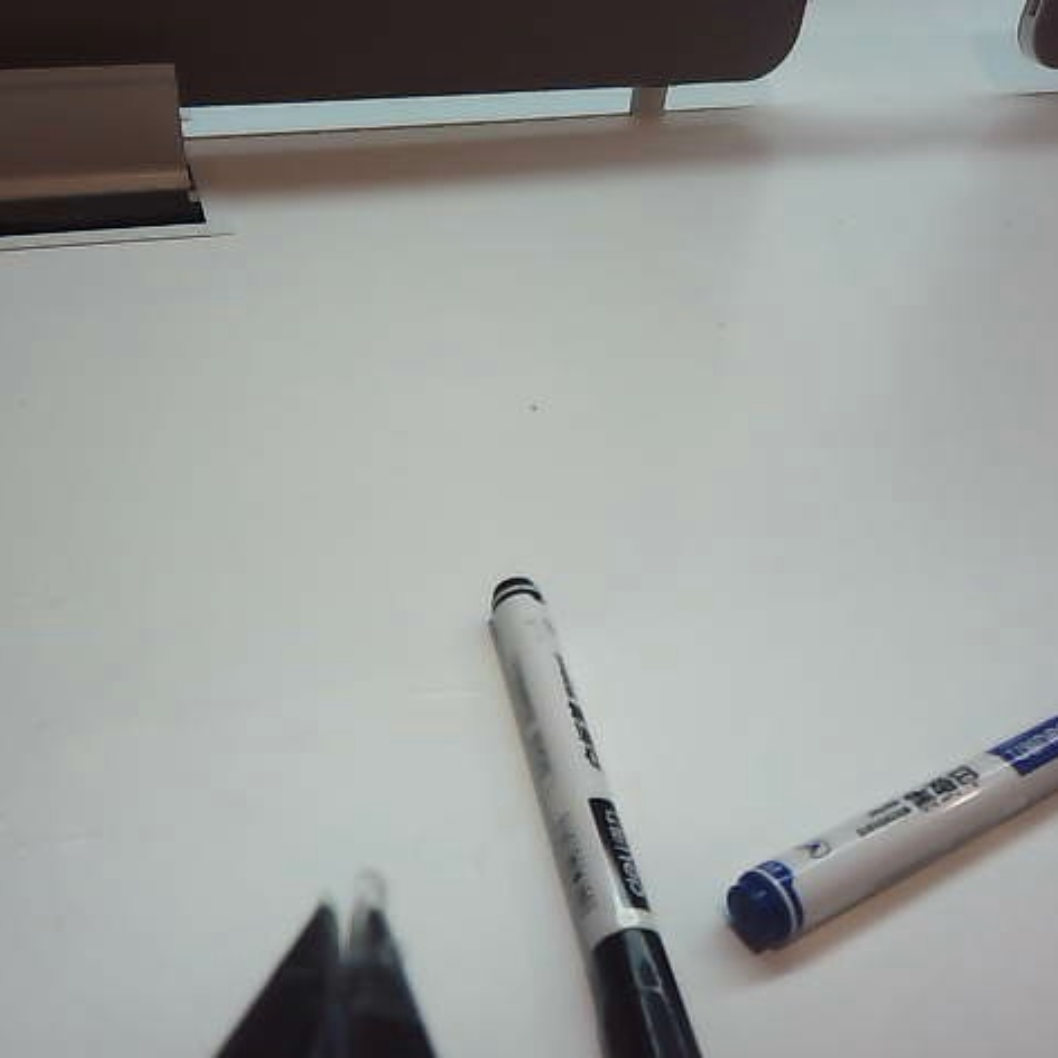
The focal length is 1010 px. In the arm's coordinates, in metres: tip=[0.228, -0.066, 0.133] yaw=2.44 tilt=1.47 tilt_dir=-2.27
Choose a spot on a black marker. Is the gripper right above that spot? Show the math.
Black marker: at (646, 1032)
Spot straight below the gripper: below the image
Offset right in the image ≈ 0.044 m
Offset up in the image ≈ 0.048 m
Image right, in the arm's axes = (cos(yaw), sin(yaw)) = (cos(2.44), sin(2.44)) = (-0.764, 0.645)
Image up, in the arm's axes = (-sin(yaw), cos(yaw)) = (-0.645, -0.764)
Move = offset right × image right + offset up × image up = 0.044 × (-0.764, 0.645) + 0.048 × (-0.645, -0.764) = (-0.065, -0.008) m
Target = tip + move = (0.228, -0.066) + (-0.065, -0.008) = (0.163, -0.074) m
Length of the move = √((-0.065)² + (-0.008)²) = 0.065 m
Lined up (within 0.02 m)? 0.065 ≥ 0.02, so no
